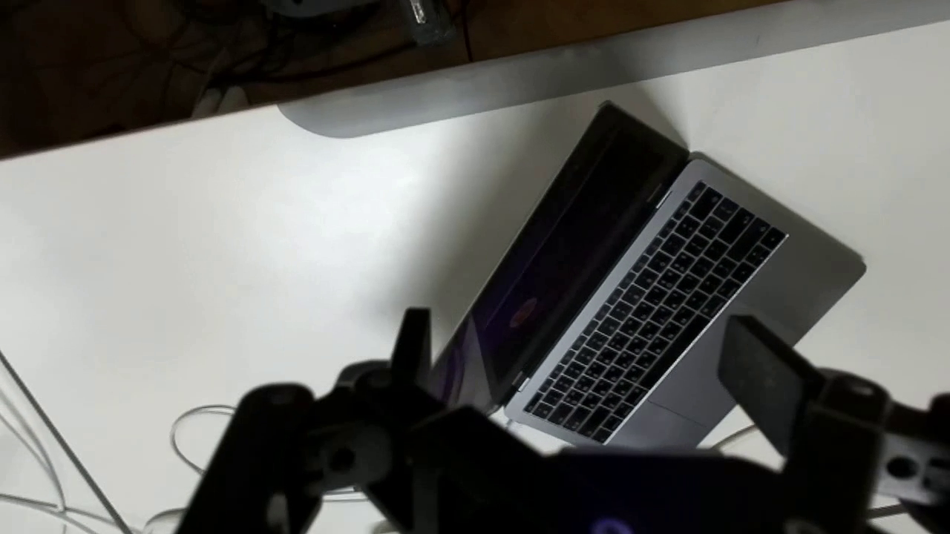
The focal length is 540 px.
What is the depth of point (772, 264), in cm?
50.0
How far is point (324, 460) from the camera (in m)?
0.111
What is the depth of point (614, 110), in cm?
28.3
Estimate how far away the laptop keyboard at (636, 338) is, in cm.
53.4
